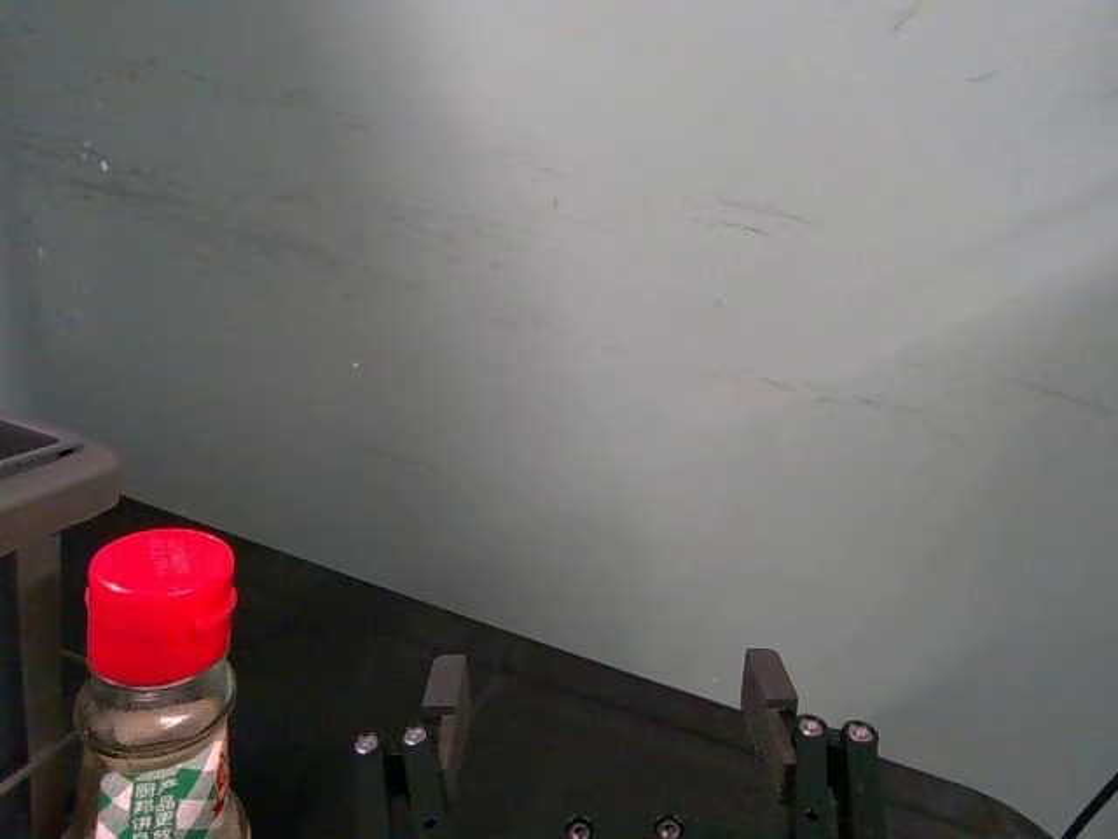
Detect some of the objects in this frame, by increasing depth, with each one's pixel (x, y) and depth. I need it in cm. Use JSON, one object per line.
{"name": "glass spice bottle", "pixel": [156, 703], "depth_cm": 15.4}
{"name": "gray plastic container", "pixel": [51, 481], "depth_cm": 17.1}

